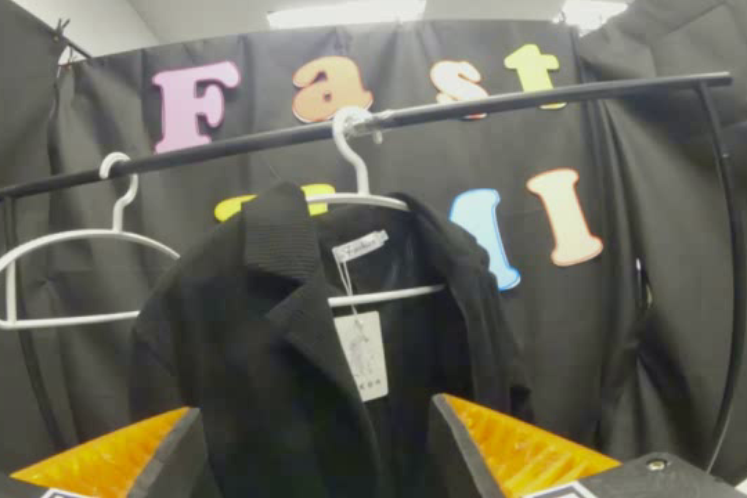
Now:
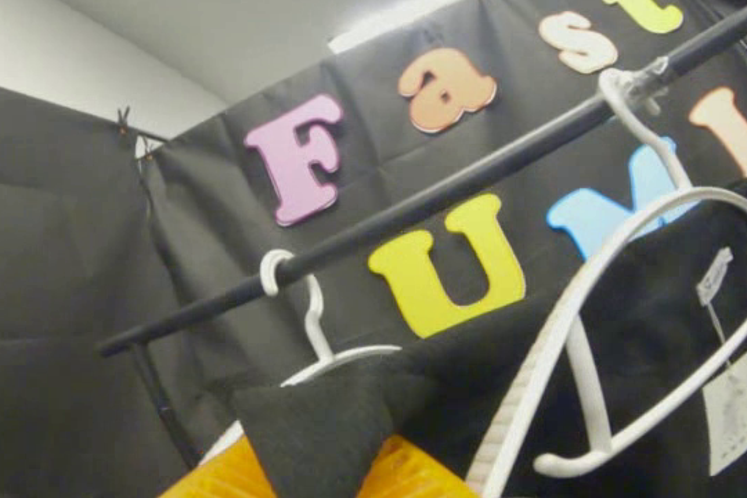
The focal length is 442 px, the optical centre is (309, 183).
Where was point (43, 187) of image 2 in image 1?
out of view
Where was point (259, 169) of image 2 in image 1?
[155, 105]
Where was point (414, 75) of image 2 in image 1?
[310, 71]
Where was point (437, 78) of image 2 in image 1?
[328, 79]
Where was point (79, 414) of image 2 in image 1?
out of view
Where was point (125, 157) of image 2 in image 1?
[50, 60]
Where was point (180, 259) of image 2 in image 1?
[63, 158]
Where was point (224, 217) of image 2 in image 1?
[112, 136]
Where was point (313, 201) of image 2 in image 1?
[187, 143]
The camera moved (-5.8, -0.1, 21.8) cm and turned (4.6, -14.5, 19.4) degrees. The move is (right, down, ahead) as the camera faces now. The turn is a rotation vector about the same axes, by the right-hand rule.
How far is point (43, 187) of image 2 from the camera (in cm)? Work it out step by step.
Same point in image 1: out of view, so can't triangulate
Estimated depth ≈ 93.4 cm
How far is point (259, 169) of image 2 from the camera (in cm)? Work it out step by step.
Same point in image 1: (155, 105)
Lens distortion: too large to triangulate
Estimated depth ≈ 118.7 cm
